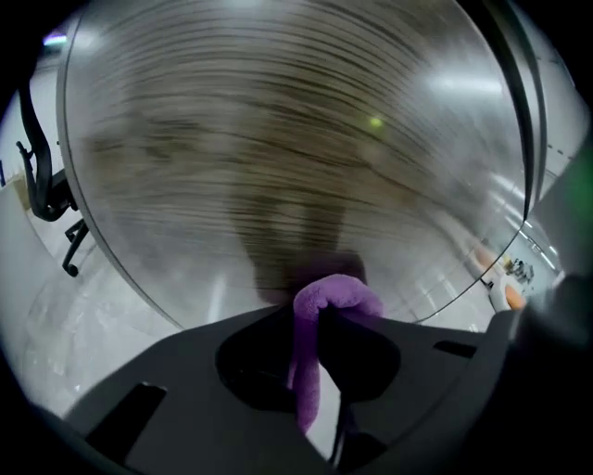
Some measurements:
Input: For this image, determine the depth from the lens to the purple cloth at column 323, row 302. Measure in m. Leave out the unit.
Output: 0.087
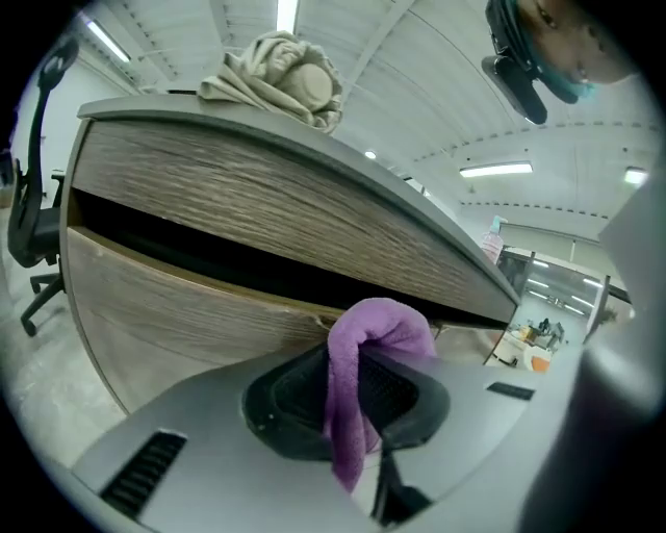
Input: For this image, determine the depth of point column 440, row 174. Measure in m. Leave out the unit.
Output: 2.711
